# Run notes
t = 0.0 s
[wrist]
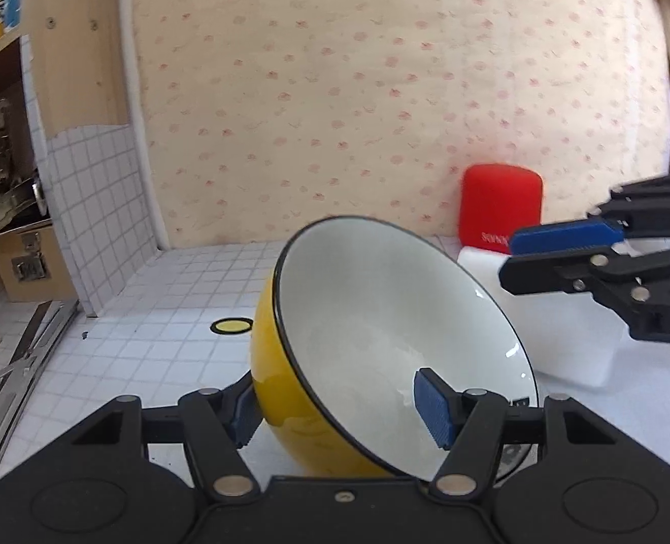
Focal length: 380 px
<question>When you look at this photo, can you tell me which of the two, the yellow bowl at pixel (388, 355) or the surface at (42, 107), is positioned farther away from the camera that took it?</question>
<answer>The surface at (42, 107)</answer>
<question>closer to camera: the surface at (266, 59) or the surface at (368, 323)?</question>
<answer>The surface at (368, 323)</answer>
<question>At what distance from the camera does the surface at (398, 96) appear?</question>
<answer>0.315 metres</answer>
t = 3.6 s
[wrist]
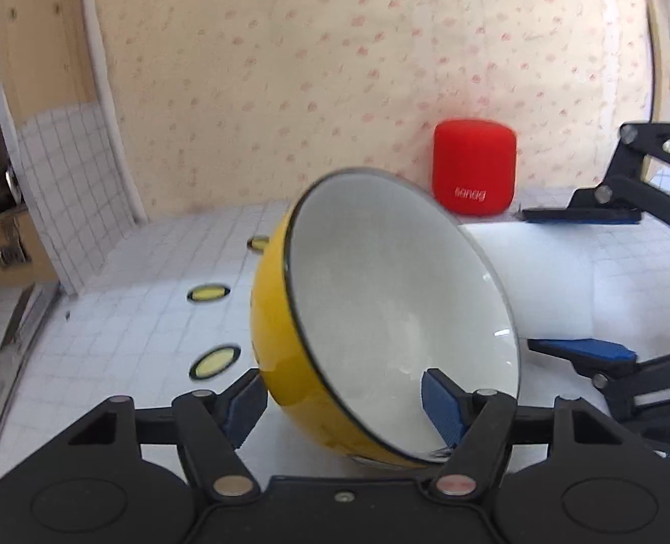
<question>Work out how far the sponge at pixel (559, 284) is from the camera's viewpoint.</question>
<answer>0.151 metres</answer>
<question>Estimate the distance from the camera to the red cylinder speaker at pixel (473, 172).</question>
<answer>0.294 metres</answer>
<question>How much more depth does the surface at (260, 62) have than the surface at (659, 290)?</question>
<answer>0.095 metres</answer>
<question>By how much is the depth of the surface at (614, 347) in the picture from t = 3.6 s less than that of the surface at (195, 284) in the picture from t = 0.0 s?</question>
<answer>0.189 metres</answer>
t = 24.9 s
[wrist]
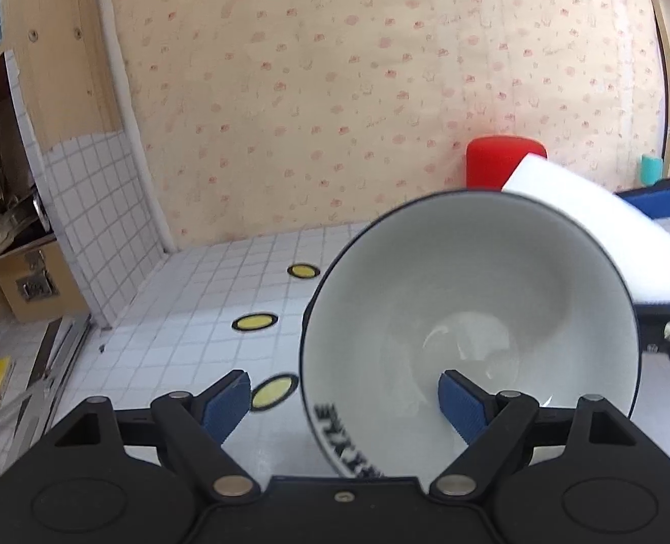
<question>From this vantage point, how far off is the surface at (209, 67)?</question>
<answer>0.298 metres</answer>
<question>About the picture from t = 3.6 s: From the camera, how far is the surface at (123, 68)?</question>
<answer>0.290 metres</answer>
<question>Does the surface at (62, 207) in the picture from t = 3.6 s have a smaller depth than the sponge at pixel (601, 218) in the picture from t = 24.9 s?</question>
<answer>No</answer>
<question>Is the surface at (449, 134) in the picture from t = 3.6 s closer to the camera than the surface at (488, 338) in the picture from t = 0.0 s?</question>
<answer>No</answer>
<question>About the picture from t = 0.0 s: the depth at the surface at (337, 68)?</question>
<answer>0.304 metres</answer>
